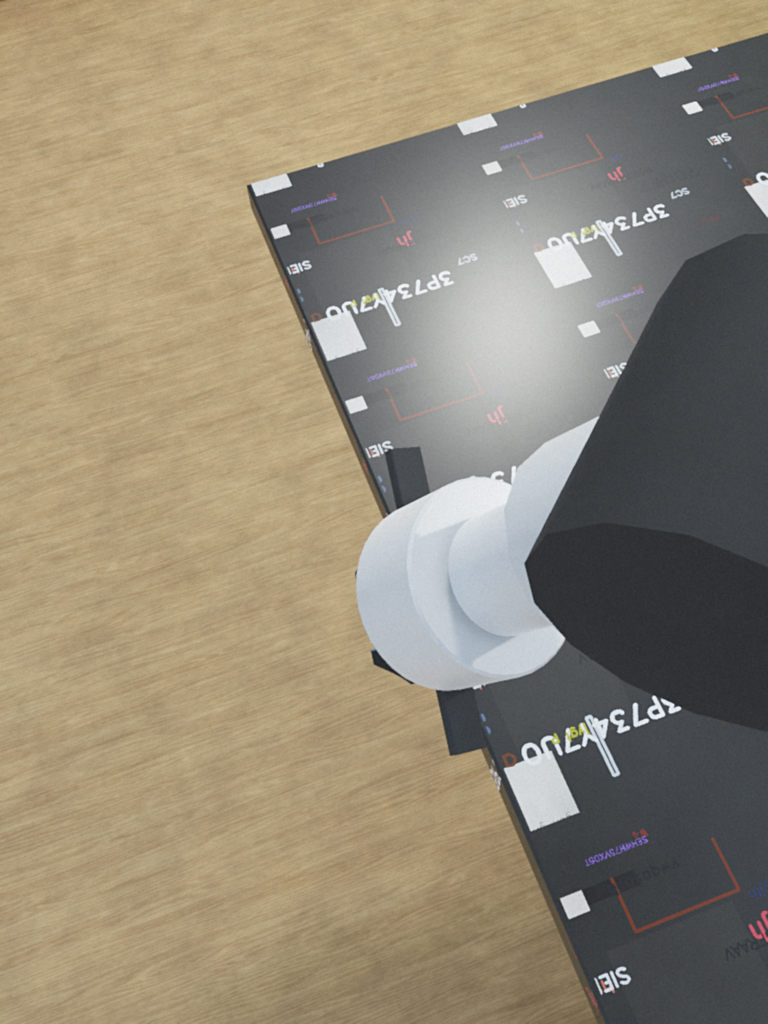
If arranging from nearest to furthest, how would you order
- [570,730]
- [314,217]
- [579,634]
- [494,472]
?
[579,634] → [570,730] → [494,472] → [314,217]

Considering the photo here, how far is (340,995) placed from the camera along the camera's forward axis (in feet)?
4.158

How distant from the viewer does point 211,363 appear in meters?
1.745

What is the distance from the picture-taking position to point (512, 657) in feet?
1.335

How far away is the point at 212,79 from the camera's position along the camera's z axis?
6.866 feet

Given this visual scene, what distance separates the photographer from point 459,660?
1.296 feet

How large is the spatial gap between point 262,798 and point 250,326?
30.70 inches

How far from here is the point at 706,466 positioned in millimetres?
259

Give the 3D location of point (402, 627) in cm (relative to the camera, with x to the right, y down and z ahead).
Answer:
(0.7, 4.3, 40.4)

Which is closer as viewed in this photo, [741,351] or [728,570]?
[728,570]

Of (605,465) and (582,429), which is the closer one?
(605,465)

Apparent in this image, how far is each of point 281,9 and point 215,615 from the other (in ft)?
4.396

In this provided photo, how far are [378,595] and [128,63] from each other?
200.6 centimetres

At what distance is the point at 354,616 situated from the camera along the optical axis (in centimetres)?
151.0

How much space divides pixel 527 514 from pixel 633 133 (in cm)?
60.5

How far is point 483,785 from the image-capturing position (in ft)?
4.537

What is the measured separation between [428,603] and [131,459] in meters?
1.332

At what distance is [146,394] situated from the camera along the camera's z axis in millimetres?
1720

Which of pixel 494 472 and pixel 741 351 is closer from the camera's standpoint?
pixel 741 351

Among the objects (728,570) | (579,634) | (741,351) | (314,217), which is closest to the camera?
(728,570)

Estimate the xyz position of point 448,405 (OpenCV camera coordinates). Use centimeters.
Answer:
(4.3, -7.1, 72.5)

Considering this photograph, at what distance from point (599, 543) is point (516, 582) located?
0.323ft

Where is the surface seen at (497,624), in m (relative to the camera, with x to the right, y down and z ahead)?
(0.041, 0.041, 0.392)
